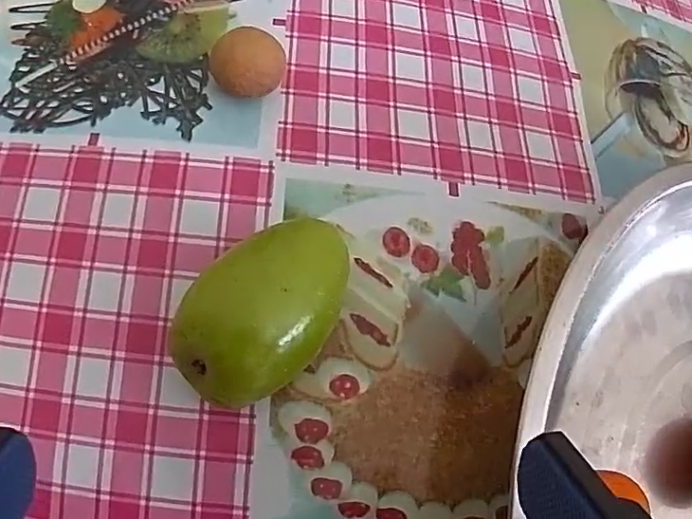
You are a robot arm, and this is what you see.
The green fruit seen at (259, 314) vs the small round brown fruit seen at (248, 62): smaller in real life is the small round brown fruit.
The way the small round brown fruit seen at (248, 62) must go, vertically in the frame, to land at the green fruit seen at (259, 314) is down.
